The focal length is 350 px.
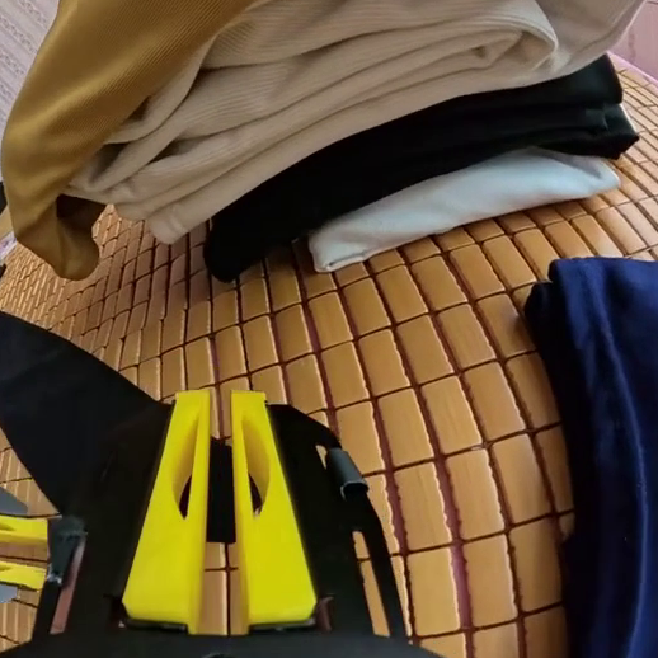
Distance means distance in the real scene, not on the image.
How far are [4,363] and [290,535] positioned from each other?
1.764 ft

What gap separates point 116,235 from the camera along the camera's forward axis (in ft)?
1.40

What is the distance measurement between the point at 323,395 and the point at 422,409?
60mm

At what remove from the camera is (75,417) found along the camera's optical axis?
0.866 ft

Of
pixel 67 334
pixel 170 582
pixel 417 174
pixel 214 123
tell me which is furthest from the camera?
pixel 67 334

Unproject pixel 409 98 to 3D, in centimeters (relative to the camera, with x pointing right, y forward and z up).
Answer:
(4.8, 17.0, 11.8)

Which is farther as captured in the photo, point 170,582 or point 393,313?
point 393,313

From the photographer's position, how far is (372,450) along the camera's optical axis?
0.19 meters

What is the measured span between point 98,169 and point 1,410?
370mm

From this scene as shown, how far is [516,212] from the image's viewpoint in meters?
0.26

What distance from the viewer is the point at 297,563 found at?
6.0cm

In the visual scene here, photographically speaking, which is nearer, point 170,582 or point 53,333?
point 170,582

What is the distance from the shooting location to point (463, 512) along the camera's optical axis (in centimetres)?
16.3

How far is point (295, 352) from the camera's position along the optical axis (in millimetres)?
242

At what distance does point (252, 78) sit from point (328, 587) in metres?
0.19

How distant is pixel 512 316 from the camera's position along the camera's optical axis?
0.699 ft

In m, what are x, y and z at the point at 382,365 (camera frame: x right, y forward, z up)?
(0.033, 0.220, -0.021)

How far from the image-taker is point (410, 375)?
0.21m

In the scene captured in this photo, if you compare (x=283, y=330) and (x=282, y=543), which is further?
(x=283, y=330)

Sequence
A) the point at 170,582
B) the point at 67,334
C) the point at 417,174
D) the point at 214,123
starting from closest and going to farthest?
1. the point at 170,582
2. the point at 214,123
3. the point at 417,174
4. the point at 67,334

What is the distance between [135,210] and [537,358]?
25.3 cm

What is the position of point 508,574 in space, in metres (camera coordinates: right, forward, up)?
(0.097, 0.141, -0.110)

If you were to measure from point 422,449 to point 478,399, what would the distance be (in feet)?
0.14
